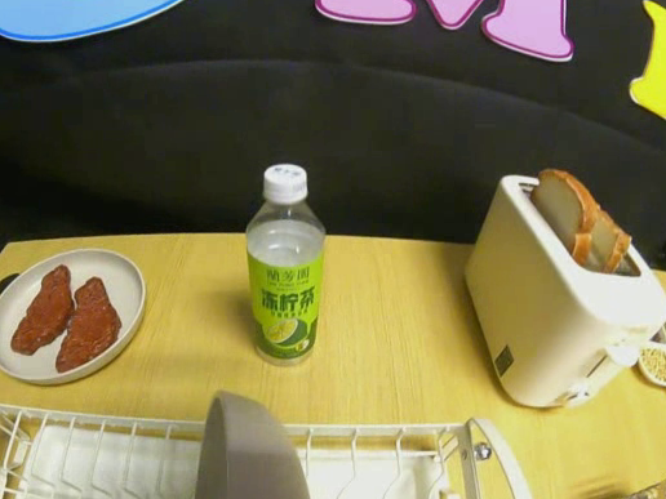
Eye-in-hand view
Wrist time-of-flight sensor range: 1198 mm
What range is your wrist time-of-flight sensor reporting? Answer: The wrist time-of-flight sensor reports 1198 mm.
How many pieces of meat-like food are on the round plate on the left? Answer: There are two pieces on the plate.
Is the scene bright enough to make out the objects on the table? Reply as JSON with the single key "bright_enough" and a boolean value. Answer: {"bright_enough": true}
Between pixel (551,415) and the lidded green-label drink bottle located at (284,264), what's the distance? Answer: 32.5 centimetres.
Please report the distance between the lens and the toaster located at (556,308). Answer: 31.0 centimetres.
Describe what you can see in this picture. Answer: A light wooden table holds a plate of reddish-brown meat-like pieces, a green-labelled drink bottle and a cream toaster with bread in it, with a white wire rack in front and a black backdrop with colourful cut-out shapes behind.
